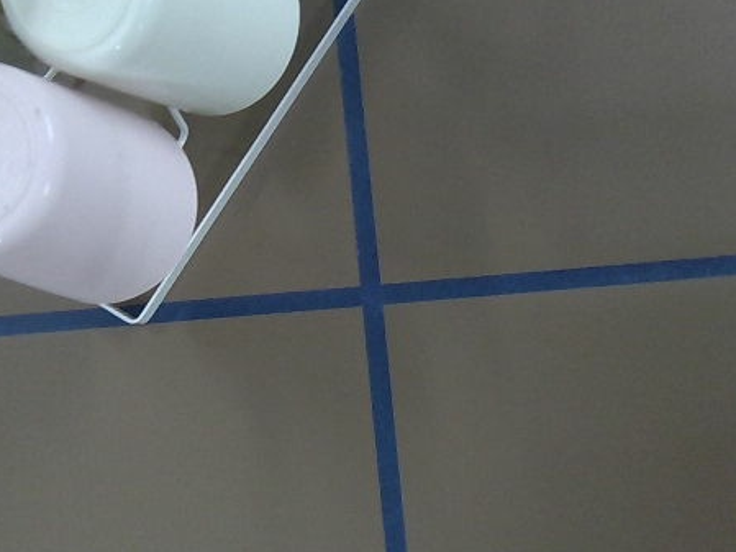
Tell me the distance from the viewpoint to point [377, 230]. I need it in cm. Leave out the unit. 37.2
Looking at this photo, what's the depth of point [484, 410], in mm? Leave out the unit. 365
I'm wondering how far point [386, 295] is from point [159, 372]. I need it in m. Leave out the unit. 0.116
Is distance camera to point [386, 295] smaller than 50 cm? Yes.
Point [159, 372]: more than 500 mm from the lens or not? No.
